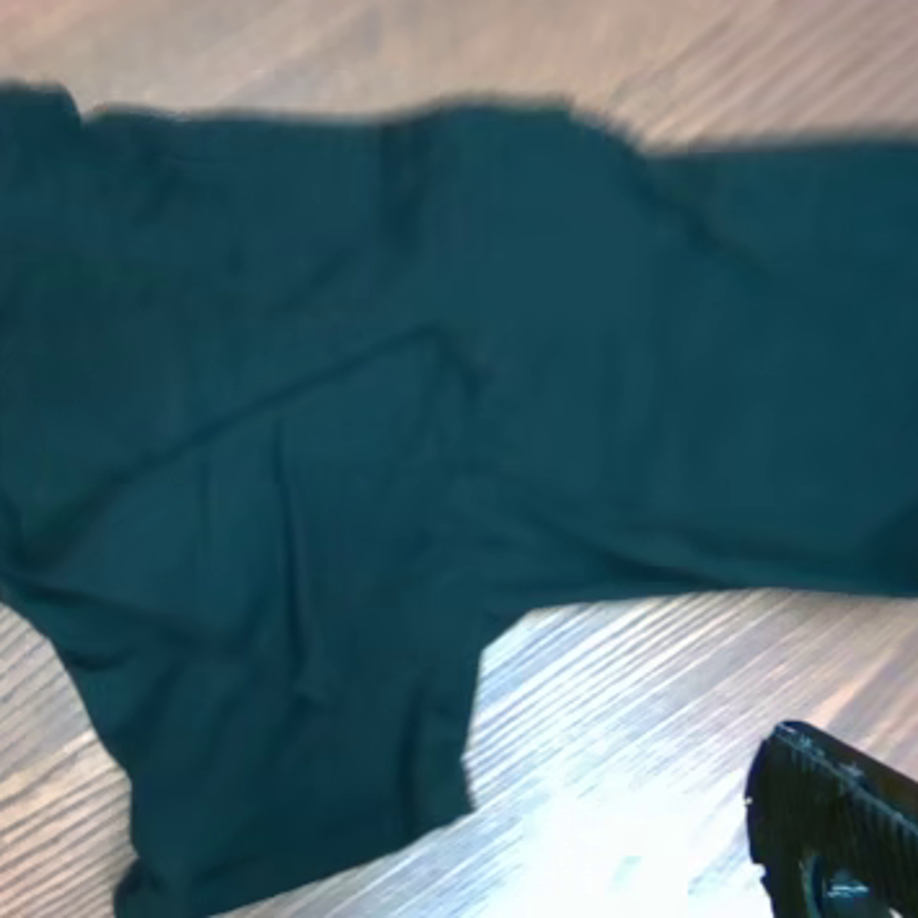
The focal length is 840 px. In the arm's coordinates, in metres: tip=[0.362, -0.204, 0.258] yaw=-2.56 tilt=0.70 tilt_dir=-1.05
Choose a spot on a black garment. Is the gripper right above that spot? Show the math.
Black garment: at (389, 378)
Spot straight below the gripper: (326, 686)
Gap right in the picture: about 0.024 m
Gap up in the picture: about 0.123 m
Picture right, in the arm's axes = (cos(yaw), sin(yaw)) = (cos(-2.56), sin(-2.56)) = (-0.836, -0.549)
Picture up, in the arm's axes = (-sin(yaw), cos(yaw)) = (0.549, -0.836)
Move = gap right * picture right + gap up * picture up = 0.024 * (-0.836, -0.549) + 0.123 * (0.549, -0.836) = (0.047, -0.116) m
Target = tip + move = (0.362, -0.204) + (0.047, -0.116) = (0.409, -0.320) m
Length of the move = sqrt(0.047^2 + (-0.116)^2) = 0.125 m
Lined up (within 0.02 m)? 0.125 >= 0.02, so no
